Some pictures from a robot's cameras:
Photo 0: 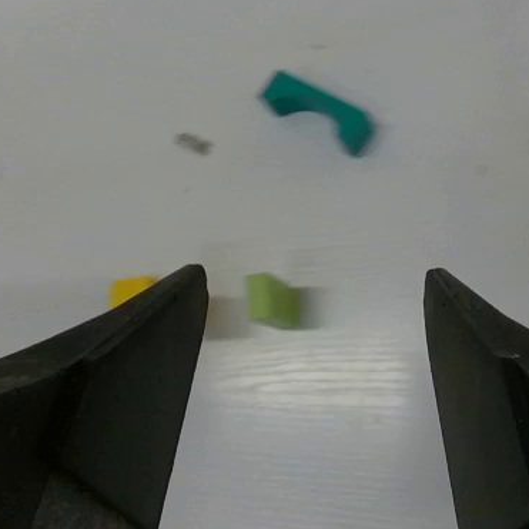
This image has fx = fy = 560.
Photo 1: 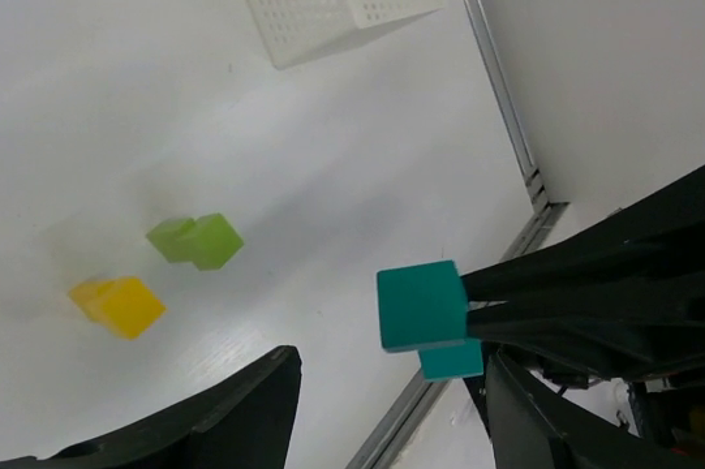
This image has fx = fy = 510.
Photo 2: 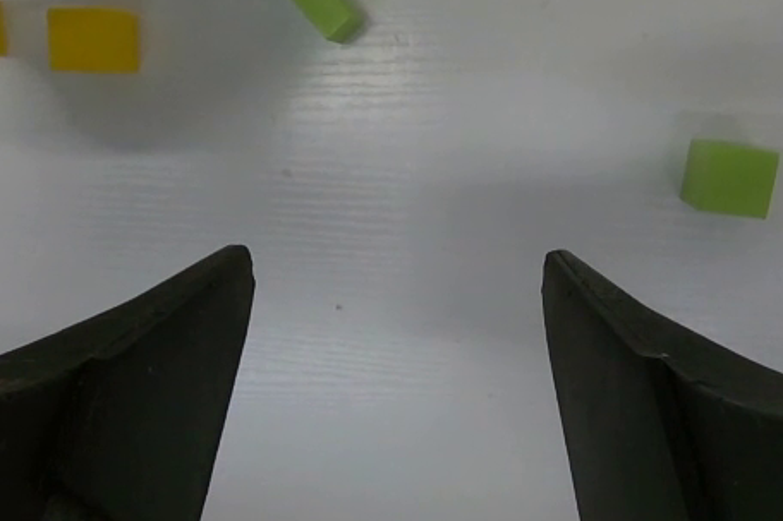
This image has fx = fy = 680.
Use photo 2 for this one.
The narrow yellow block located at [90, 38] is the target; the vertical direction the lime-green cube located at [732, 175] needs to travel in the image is up.
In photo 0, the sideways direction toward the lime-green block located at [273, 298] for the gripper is left.
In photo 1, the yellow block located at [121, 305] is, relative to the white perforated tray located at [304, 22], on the left.
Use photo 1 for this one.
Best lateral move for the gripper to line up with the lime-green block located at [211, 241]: left.
